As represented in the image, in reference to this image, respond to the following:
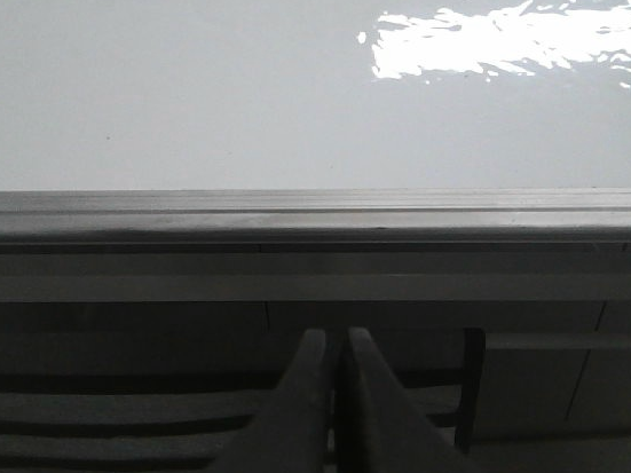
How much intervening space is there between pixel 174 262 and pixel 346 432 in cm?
17.5

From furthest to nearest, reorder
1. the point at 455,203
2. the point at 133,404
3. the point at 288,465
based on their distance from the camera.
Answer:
the point at 133,404 > the point at 455,203 > the point at 288,465

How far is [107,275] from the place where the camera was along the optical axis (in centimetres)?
26.4

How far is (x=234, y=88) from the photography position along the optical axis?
0.824 feet

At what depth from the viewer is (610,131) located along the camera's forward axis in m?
0.239

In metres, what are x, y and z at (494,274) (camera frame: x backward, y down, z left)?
(-0.258, 0.017, -0.082)

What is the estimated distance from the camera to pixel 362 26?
25.1cm

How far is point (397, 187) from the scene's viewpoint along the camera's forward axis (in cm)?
24.2

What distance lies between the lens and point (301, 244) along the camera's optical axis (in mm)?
246

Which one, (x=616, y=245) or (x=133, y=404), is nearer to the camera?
(x=616, y=245)

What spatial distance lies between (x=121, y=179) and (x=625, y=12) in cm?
23.4

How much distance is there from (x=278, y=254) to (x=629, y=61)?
176 millimetres

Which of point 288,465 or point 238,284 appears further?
point 238,284

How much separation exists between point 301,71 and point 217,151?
5.2 cm

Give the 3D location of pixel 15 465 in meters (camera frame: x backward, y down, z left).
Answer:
(-0.433, 0.167, 0.219)

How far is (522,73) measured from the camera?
24.4 cm

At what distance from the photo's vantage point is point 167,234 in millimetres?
235

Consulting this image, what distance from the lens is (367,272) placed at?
0.259m

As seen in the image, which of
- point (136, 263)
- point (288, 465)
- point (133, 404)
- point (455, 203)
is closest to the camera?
point (288, 465)

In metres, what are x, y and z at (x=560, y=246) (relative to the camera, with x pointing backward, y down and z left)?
(-0.239, 0.004, -0.105)

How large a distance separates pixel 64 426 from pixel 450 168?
12.56 inches

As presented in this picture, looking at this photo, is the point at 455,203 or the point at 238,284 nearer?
the point at 455,203

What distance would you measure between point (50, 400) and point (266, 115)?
255 millimetres
